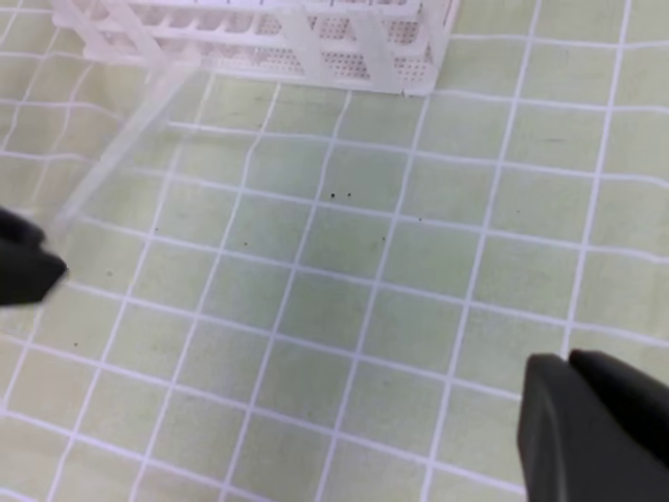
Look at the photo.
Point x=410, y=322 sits 32.1 cm from the camera.
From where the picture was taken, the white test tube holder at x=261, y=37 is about 36.3 cm away.
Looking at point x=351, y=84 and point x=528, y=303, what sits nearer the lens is point x=528, y=303.
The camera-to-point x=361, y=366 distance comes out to 32.0 cm.
